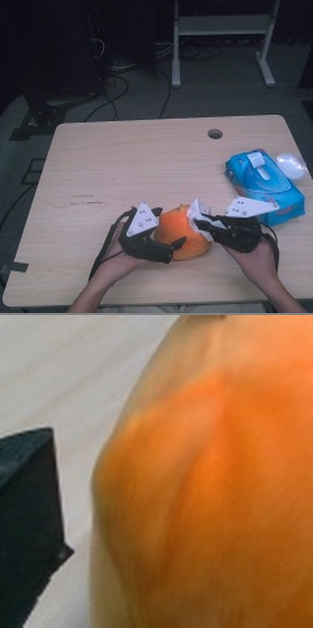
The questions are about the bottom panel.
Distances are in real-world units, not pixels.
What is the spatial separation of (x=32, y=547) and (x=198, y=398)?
3.5 centimetres

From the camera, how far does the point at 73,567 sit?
0.20m

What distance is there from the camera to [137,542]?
0.09m

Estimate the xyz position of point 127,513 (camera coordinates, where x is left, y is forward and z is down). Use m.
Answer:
(0.004, 0.094, 0.007)

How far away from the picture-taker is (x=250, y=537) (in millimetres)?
86

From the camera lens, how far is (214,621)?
0.291 feet

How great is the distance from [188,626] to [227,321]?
0.05 metres

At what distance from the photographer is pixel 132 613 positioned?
96 mm

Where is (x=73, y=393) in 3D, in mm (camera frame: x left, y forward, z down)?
(37, 264, -36)

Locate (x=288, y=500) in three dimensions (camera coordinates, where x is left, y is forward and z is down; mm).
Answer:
(-21, 85, 5)

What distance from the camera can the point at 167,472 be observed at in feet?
0.30

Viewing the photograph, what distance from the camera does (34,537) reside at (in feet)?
0.30

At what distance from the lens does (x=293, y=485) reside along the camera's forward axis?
0.281ft

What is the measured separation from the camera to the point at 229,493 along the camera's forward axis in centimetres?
8.8

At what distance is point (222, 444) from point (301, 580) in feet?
0.08
